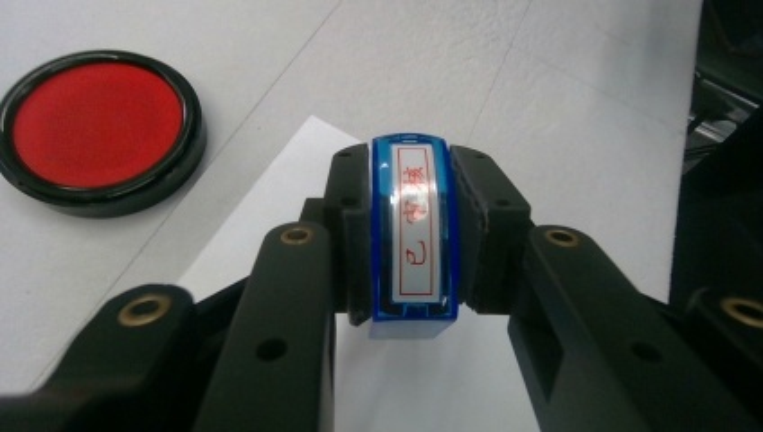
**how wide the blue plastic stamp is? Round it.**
~2 centimetres.

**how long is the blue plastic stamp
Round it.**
~5 centimetres.

